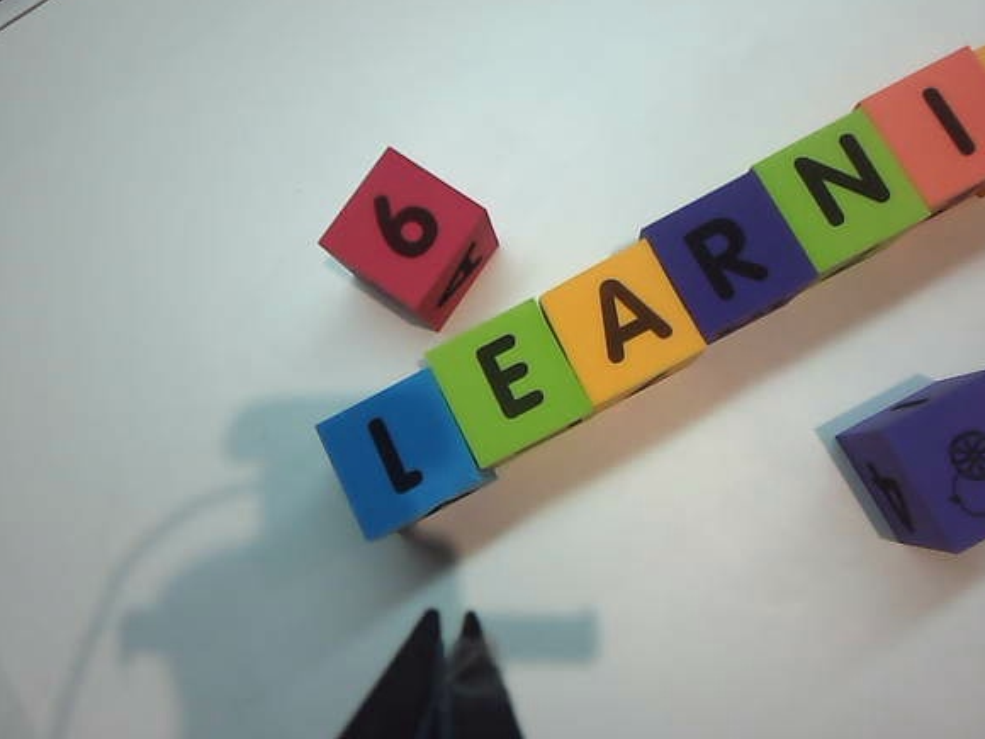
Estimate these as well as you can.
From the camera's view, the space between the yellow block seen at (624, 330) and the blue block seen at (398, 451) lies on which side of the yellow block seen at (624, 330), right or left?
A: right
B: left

B

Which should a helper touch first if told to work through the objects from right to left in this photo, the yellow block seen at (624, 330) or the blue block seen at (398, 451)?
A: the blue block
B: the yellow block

B

